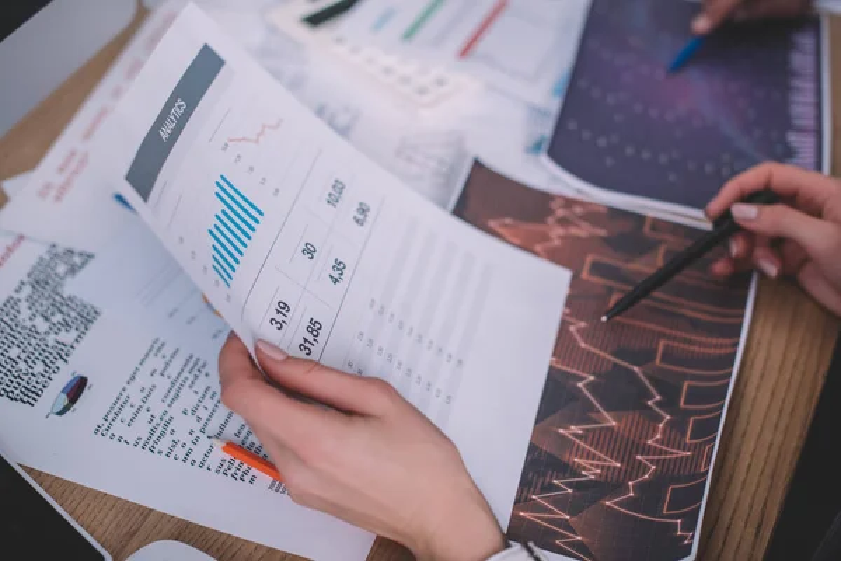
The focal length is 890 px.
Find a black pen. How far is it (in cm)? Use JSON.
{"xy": [687, 255], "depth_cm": 47.4}
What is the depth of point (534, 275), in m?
0.49
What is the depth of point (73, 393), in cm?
43.6
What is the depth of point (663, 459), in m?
0.44
